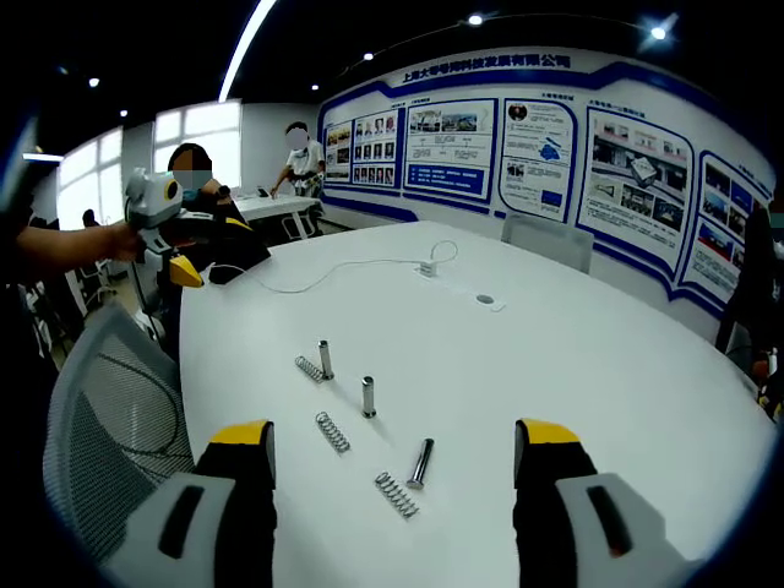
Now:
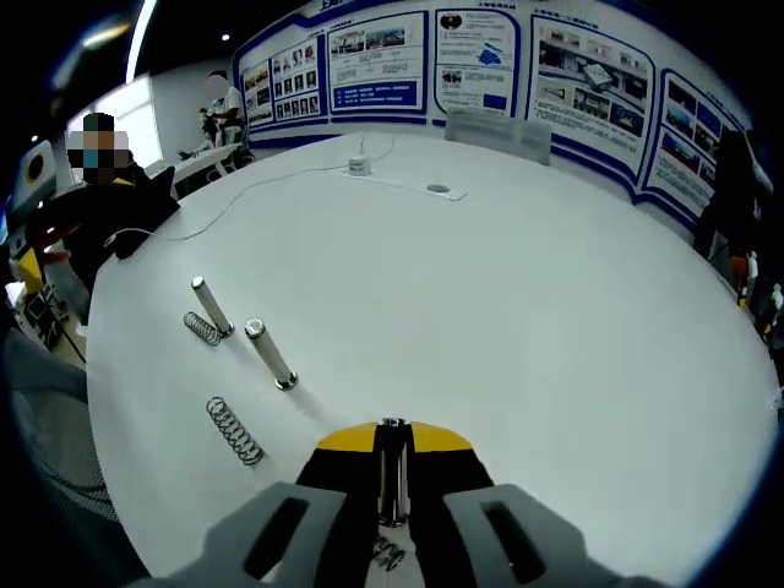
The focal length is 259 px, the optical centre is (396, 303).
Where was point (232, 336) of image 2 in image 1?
[332, 379]
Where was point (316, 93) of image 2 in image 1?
[392, 165]
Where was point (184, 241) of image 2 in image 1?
[283, 294]
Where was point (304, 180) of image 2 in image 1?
[383, 269]
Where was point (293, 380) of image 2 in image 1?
[373, 413]
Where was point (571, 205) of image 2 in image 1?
[591, 316]
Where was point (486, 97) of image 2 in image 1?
[544, 193]
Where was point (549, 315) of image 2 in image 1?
[537, 404]
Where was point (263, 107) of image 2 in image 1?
[342, 166]
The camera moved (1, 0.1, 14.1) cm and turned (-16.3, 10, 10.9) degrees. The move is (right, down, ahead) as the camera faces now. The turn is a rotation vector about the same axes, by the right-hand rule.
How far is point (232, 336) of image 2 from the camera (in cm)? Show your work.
In image 1: (332, 379)
Lens distortion: too large to triangulate
Depth by eye ~ 18.8 cm
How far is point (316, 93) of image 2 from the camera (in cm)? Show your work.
In image 1: (392, 165)
Lens distortion: too large to triangulate
Depth by eye ~ 210.7 cm
